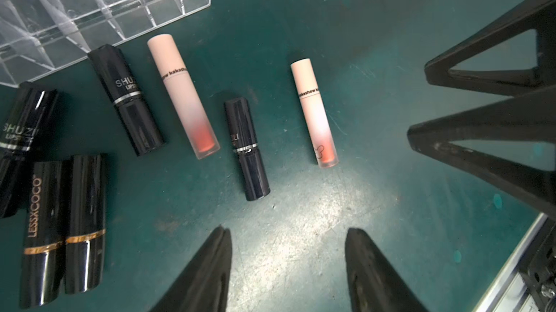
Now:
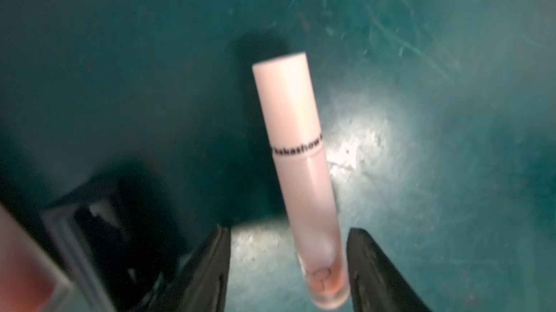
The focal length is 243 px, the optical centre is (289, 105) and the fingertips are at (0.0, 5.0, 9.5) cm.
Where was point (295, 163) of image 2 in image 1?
[307, 98]
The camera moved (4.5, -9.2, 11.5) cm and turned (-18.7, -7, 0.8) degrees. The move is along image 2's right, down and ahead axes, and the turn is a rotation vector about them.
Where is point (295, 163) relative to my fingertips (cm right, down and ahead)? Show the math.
Same point in image 1: (307, 98)
Lens distortion: small
Without the rotation = (307, 98) rotated by (18.7, 7, -0.8) degrees = (339, 13)
Shift in y = 13 - 163 = -150 px
Pixels from centre = 13 - 105 = -92 px
Depth = (focal length * move down - pixels from centre * move ahead) / shift = (243 * (-9.2) - (-92) * 11.5) / (-150) = (-2235.6 - (-1058)) / (-150) = -1177.6 / (-150) = 7.9 cm
Right of the camera ≈ 0.2 cm
Down from the camera ≈ 1.7 cm
From the fingertips = (right, down, depth) - fingertips = (0.2, 1.7, 7.9) - (0.0, 5.0, 9.5) = (0.2, -3.3, -1.6) cm
If I closed now, would that point be between the fingertips? no
